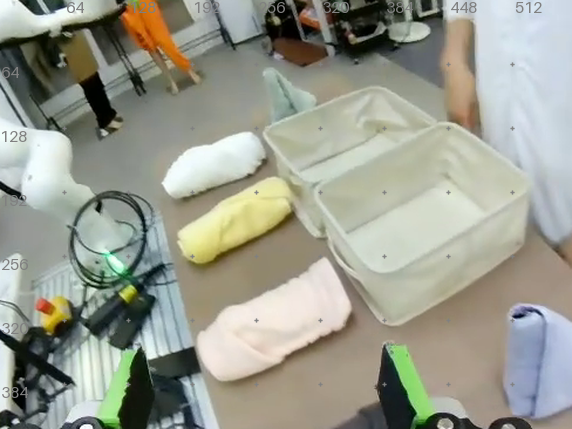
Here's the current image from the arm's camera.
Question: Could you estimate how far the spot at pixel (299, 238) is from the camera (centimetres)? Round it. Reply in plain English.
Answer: The depth of the spot at pixel (299, 238) is 79 centimeters.

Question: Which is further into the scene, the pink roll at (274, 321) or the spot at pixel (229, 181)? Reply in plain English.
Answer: Between the pink roll at (274, 321) and the spot at pixel (229, 181), the object deeper in the scene is the spot at pixel (229, 181).

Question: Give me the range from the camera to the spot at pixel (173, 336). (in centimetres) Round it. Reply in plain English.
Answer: The picture puts the spot at pixel (173, 336) at a depth of 89 centimeters.

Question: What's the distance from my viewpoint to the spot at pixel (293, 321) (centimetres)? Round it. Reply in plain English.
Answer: The z-distance from the camera to the spot at pixel (293, 321) is 60 centimeters.

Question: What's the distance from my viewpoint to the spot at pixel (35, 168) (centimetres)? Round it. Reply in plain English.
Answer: The estimated depth of the spot at pixel (35, 168) from the camera is 82 centimeters.

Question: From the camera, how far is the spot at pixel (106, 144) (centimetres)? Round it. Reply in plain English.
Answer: The estimated depth of the spot at pixel (106, 144) from the camera is 339 centimeters.

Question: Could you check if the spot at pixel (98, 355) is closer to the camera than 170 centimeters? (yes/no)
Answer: Yes

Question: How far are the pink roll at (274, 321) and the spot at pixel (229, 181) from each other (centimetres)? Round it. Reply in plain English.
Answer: The actual distance between the pink roll at (274, 321) and the spot at pixel (229, 181) is close to 46 centimeters.

